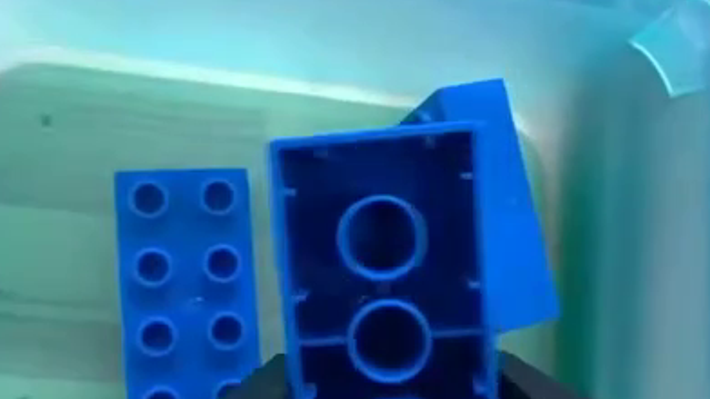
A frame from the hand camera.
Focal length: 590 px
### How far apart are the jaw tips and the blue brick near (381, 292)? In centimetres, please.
That's about 2.9 centimetres.

